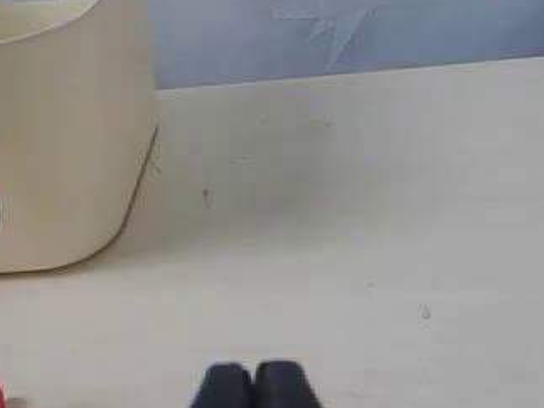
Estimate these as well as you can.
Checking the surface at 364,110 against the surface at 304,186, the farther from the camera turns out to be the surface at 364,110.
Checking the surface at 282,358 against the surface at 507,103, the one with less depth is the surface at 282,358.
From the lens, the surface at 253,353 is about 406 mm away.
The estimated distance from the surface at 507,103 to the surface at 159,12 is 364 mm.
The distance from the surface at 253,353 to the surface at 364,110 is 271 mm.
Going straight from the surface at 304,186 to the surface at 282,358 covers 162 mm.
